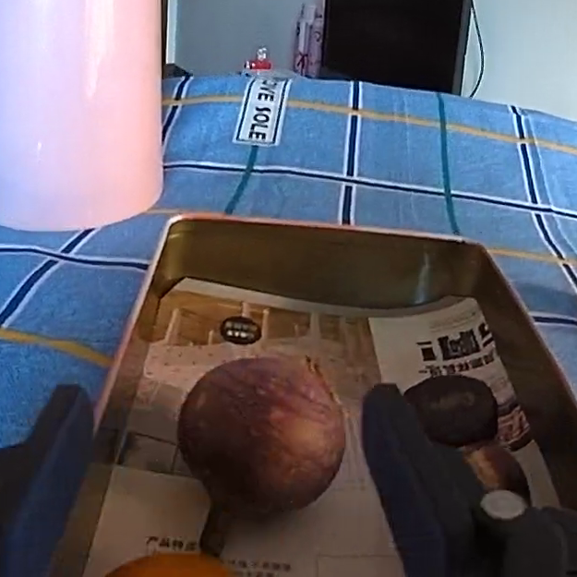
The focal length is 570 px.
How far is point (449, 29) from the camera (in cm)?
154.5
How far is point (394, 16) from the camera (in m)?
1.762
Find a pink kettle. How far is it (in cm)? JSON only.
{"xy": [64, 39], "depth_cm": 29.6}
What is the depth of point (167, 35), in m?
4.387
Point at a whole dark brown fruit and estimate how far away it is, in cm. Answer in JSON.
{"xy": [258, 422], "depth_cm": 14.7}
